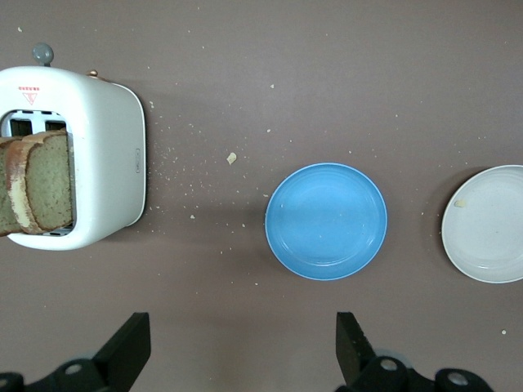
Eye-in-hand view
Which object has the smaller distance to the gripper's fingertips, the bread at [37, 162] or the blue plate at [325, 216]?
the bread
Would a person carrying the blue plate at [325, 216] over to the toaster have to move it toward the right or the left side of the photo?
left
In the photo, which way is toward the toaster for the gripper, vertically speaking?
up
What depth direction, closer to the camera or farther from it, takes the toaster to the blue plate at [325, 216]?
farther
